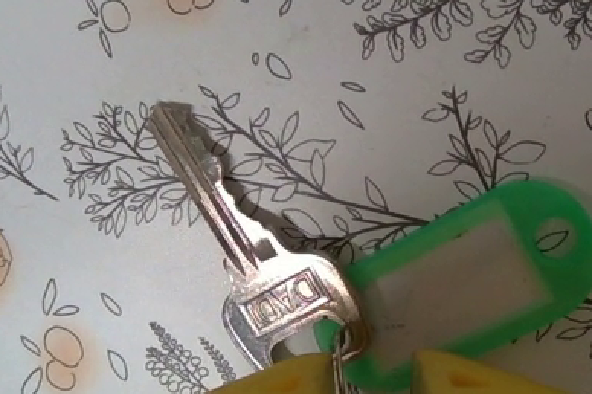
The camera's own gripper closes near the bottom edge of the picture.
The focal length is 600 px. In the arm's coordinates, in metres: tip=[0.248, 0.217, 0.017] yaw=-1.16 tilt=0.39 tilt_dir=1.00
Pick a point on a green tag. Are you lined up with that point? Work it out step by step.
Green tag: pixel (476, 275)
Spot straight below the gripper: (382, 359)
Gap right in the image ~ 0.016 m
Gap up in the image ~ 0.016 m
Image right, in the arm's axes = (cos(yaw), sin(yaw)) = (cos(-1.16), sin(-1.16)) = (0.399, -0.917)
Image up, in the arm's axes = (-sin(yaw), cos(yaw)) = (0.917, 0.399)
Move = gap right * image right + gap up * image up = 0.016 * (0.399, -0.917) + 0.016 * (0.917, 0.399) = (0.021, -0.008) m
Target = tip + move = (0.248, 0.217) + (0.021, -0.008) = (0.269, 0.209) m
Distance to move = sqrt(0.021**2 + (-0.008)**2) = 0.022 m
Lined up (within 0.02 m)? 0.022 >= 0.02, so no
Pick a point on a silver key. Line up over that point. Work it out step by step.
Silver key: pixel (232, 245)
Spot straight below the gripper: (382, 359)
Gap right in the image ~ -0.026 m
Gap up in the image ~ 0.019 m
Image right, in the arm's axes = (cos(yaw), sin(yaw)) = (cos(-1.16), sin(-1.16)) = (0.399, -0.917)
Image up, in the arm's axes = (-sin(yaw), cos(yaw)) = (0.917, 0.399)
Move = gap right * image right + gap up * image up = -0.026 * (0.399, -0.917) + 0.019 * (0.917, 0.399) = (0.007, 0.031) m
Target = tip + move = (0.248, 0.217) + (0.007, 0.031) = (0.255, 0.248) m
Distance to move = sqrt(0.007**2 + 0.031**2) = 0.032 m
Lined up to begin with (within 0.02 m)? 0.032 >= 0.02, so no
